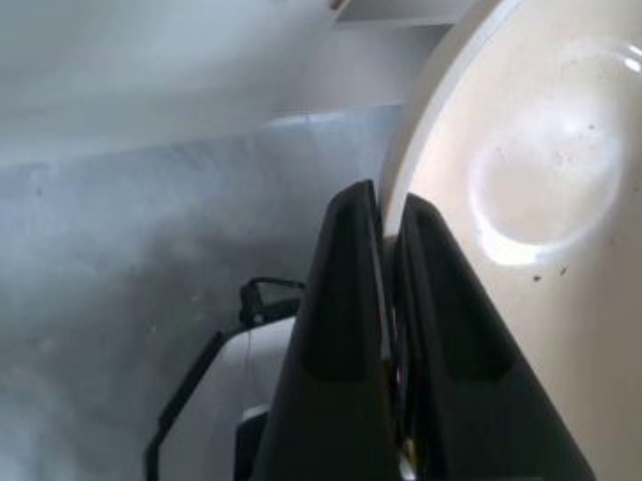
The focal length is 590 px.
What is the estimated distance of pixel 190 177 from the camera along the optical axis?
33.76 inches

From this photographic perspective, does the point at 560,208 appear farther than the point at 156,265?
No

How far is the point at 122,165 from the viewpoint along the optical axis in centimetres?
83.5

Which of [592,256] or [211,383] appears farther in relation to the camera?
[211,383]

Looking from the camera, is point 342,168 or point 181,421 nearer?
point 181,421

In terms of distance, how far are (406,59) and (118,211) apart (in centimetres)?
46.4

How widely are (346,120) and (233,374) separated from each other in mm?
483

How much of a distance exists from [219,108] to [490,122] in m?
0.51

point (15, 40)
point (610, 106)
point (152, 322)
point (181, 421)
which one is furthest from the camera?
point (152, 322)

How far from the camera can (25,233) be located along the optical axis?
793mm

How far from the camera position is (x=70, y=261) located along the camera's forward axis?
2.660 feet

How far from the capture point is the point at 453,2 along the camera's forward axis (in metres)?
0.56

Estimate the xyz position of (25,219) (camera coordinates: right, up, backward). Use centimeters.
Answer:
(-39.6, 2.9, -79.4)

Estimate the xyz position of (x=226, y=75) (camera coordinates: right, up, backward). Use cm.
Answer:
(-8.5, 14.8, -52.6)

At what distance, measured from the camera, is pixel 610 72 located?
145 mm

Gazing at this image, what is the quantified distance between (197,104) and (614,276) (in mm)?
501

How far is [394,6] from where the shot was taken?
0.53 meters

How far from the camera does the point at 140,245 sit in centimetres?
83.9

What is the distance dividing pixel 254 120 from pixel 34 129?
0.806ft

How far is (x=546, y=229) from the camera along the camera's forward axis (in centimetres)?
16.0

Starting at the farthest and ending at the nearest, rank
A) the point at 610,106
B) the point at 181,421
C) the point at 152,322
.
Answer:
the point at 152,322 > the point at 181,421 > the point at 610,106

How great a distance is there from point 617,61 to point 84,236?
785 mm

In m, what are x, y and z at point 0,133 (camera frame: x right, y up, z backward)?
(-0.290, 0.098, -0.536)
